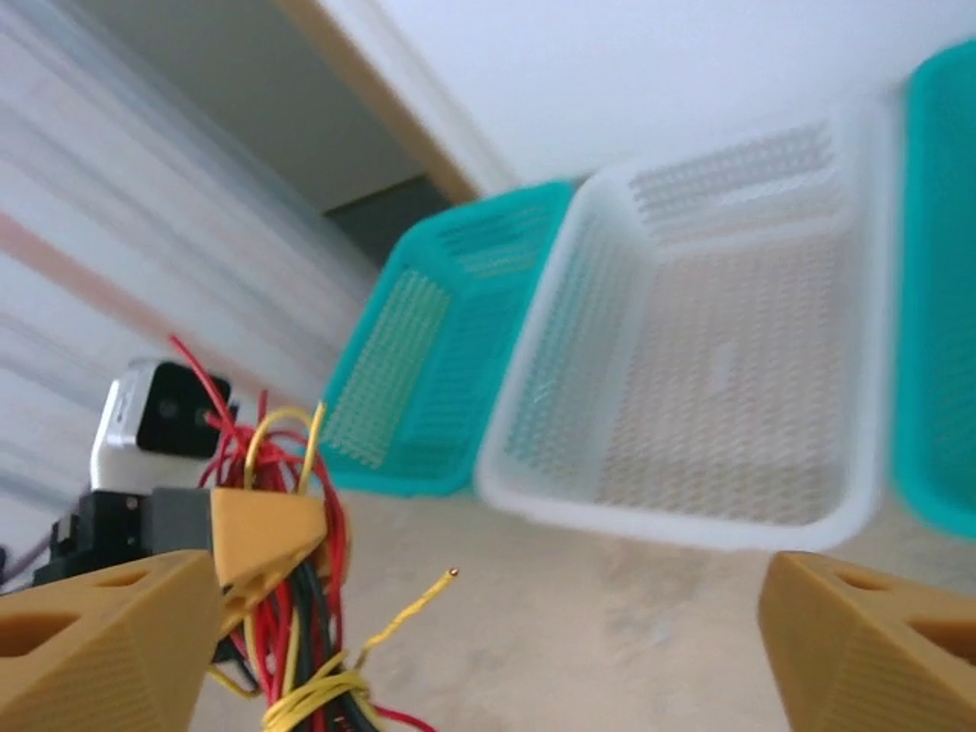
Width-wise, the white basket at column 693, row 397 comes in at 26.6 cm.
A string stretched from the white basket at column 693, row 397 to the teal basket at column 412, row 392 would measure 34.9 cm.
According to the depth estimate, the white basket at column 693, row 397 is 49.1 cm from the camera.
